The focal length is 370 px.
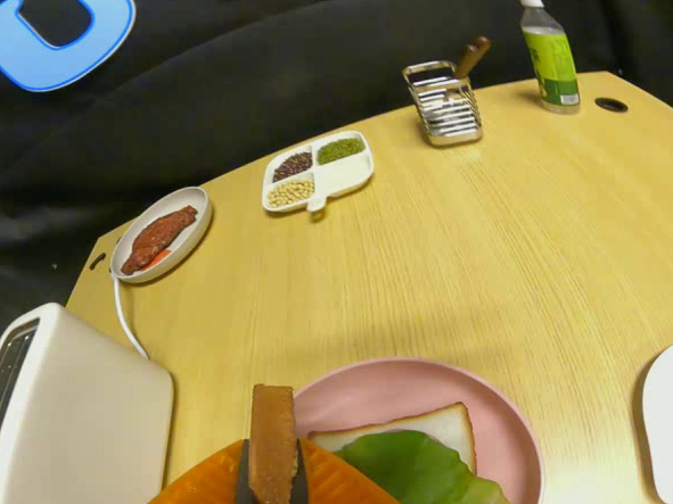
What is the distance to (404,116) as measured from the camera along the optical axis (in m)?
0.55

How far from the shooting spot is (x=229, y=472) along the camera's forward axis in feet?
0.33

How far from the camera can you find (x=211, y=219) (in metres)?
0.54

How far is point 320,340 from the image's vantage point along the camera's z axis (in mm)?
312

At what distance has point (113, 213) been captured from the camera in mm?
697

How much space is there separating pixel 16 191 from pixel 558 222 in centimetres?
94.7

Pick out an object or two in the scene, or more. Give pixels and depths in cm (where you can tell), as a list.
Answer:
- white toaster (65, 424): 17.4 cm
- wire rack (443, 101)
- white bread slice (449, 429): 18.9 cm
- bottle (548, 54)
- green leaf (440, 489)
- pink plate (507, 432): 18.6 cm

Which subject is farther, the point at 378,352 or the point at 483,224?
the point at 483,224

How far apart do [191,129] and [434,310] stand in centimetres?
53.8

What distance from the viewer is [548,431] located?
189 millimetres

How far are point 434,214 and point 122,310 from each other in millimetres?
427

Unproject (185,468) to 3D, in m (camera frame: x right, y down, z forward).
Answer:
(-0.123, 0.208, 0.246)

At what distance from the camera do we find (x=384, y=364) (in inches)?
9.78

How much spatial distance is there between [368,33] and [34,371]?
0.65 meters

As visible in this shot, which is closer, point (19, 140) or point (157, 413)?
point (157, 413)

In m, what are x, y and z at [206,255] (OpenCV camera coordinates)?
(-0.169, 0.003, 0.470)

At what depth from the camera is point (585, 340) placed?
0.22 m

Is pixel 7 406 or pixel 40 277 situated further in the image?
pixel 40 277
